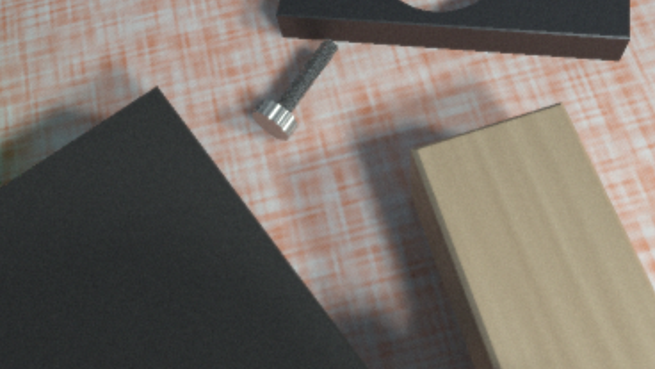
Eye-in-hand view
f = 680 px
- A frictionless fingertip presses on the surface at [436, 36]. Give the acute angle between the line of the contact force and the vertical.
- approx. 90 degrees
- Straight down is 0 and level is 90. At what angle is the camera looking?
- approx. 25 degrees
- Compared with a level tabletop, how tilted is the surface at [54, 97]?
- approx. 0 degrees
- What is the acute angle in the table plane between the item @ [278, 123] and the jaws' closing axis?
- approx. 56 degrees
